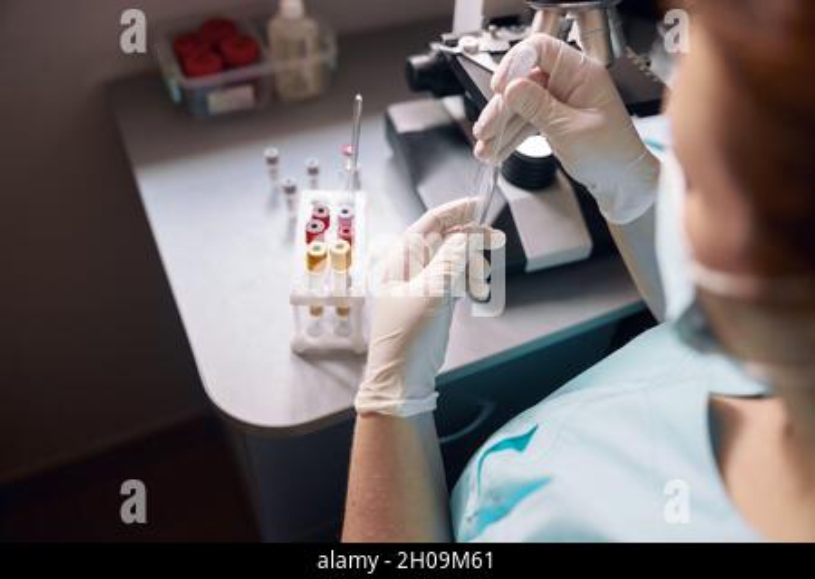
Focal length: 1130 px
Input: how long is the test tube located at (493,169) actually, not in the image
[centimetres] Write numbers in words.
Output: Fourteen centimetres
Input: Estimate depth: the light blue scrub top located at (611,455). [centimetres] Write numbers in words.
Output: Seventy-five centimetres
